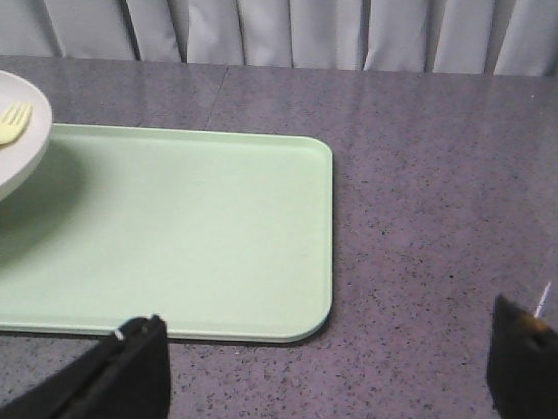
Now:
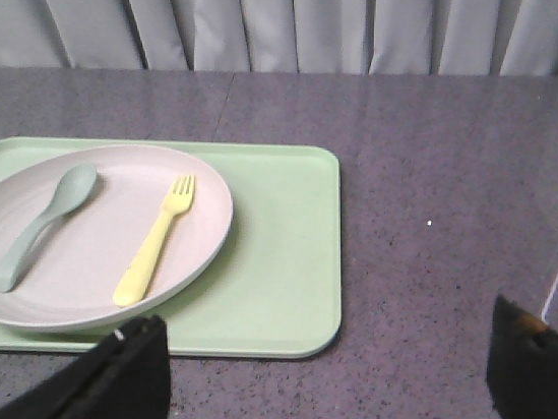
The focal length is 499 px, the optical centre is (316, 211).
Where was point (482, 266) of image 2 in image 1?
[475, 257]
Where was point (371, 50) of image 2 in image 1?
[366, 47]
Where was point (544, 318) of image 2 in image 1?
[540, 313]
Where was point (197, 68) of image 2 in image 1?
[190, 60]
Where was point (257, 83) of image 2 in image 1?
[251, 76]
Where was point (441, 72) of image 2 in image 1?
[436, 70]
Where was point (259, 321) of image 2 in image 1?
[247, 306]
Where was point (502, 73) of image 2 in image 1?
[496, 73]
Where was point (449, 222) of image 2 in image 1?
[443, 213]
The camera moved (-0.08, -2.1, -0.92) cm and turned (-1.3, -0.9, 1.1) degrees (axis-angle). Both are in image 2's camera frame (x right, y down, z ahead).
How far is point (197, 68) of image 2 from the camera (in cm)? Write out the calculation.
Same point in image 1: (190, 60)
Lens distortion: small
With the camera's turn undone = (190, 60) rotated by (1.3, 0.9, -1.1) degrees = (194, 51)
Parallax in y = 51 - 68 = -17 px
Pixels from centre = 51 - 211 = -160 px
Depth = (focal length * move down - pixels from centre * move ahead) / parallax = (499 * (-2.1) - (-160) * (-0.92)) / (-17) = (-1047.9 - 147.2) / (-17) = -1195.1 / (-17) = 70.3 cm
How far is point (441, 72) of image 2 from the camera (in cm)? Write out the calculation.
Same point in image 1: (436, 70)
Lens distortion: small
With the camera's turn undone = (436, 70) rotated by (1.3, 0.9, -1.1) degrees = (442, 55)
Parallax in y = 55 - 72 = -17 px
Pixels from centre = 55 - 211 = -156 px
Depth = (focal length * move down - pixels from centre * move ahead) / parallax = (499 * (-2.1) - (-156) * (-0.92)) / (-17) = (-1047.9 - 143.52) / (-17) = -1191.42 / (-17) = 70.1 cm
